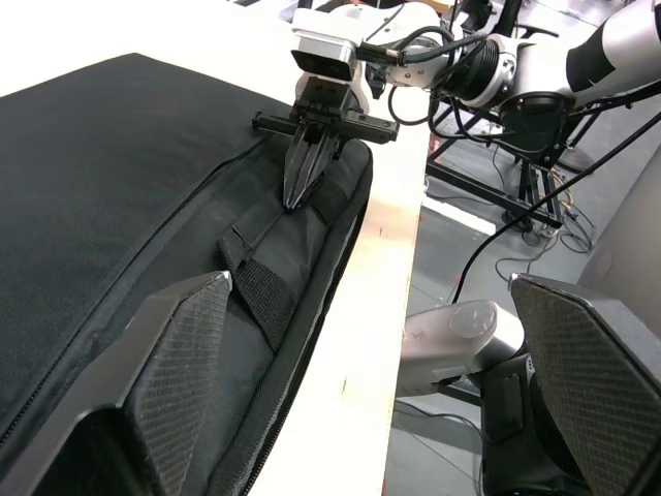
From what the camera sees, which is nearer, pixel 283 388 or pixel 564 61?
pixel 283 388

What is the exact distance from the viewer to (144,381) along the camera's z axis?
6.0 centimetres

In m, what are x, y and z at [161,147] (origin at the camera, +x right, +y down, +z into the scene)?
(-0.126, -0.075, 0.302)

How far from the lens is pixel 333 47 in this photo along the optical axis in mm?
276

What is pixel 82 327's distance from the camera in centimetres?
18.0

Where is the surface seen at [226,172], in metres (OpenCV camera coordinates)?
(-0.075, -0.054, 0.292)

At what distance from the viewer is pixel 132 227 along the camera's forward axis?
0.763ft

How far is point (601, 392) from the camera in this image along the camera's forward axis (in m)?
0.068

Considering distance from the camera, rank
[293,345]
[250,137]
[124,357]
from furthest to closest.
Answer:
[250,137] > [293,345] > [124,357]

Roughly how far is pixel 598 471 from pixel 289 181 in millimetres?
262

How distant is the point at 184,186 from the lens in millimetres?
270

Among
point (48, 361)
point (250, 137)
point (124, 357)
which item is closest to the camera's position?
point (124, 357)

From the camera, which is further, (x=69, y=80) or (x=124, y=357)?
(x=69, y=80)

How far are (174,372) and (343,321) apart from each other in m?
0.195

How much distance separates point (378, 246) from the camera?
0.319 meters

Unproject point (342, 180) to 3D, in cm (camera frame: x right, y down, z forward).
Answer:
(1.0, -5.6, 34.2)

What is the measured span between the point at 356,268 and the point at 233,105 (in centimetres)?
20.1

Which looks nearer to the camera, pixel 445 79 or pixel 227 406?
pixel 227 406

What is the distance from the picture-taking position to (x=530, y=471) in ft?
1.116

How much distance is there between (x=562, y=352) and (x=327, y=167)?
0.271m

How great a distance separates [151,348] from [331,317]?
0.657 feet

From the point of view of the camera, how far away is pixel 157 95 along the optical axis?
1.199 ft

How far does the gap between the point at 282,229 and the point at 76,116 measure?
18.9cm
